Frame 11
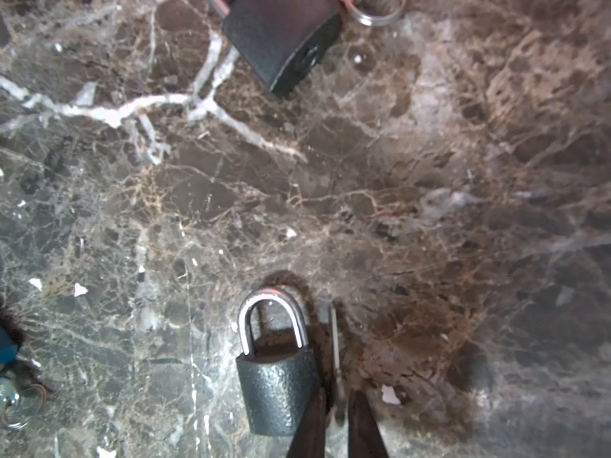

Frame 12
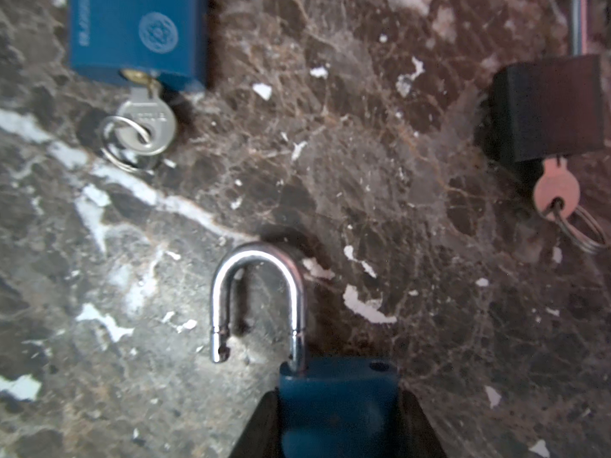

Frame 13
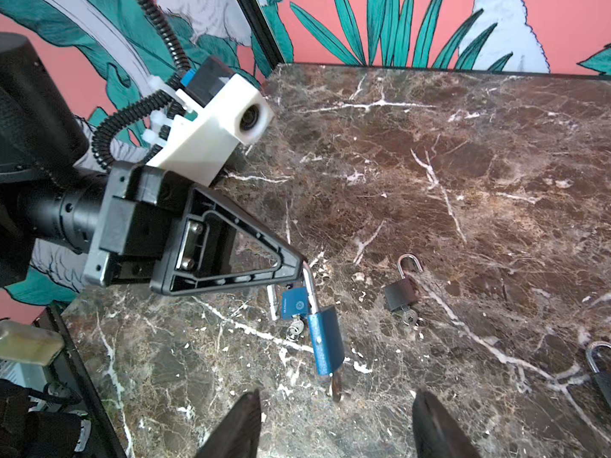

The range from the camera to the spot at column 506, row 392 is 23.4cm.
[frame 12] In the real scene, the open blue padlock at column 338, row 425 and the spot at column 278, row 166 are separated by 7.9cm, point to point.
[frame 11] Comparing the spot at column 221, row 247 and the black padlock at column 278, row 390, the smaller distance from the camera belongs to the black padlock at column 278, row 390.
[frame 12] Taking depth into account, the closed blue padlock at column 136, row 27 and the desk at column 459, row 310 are 13.3cm apart.
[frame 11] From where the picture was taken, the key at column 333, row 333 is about 10.8cm away.
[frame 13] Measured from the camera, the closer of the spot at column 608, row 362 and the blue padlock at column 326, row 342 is the blue padlock at column 326, row 342.
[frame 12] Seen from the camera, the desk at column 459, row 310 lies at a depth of 9.9cm.
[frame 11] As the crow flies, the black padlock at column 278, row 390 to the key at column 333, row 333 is 2.7cm.
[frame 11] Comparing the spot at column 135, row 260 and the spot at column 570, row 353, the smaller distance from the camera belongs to the spot at column 570, row 353.
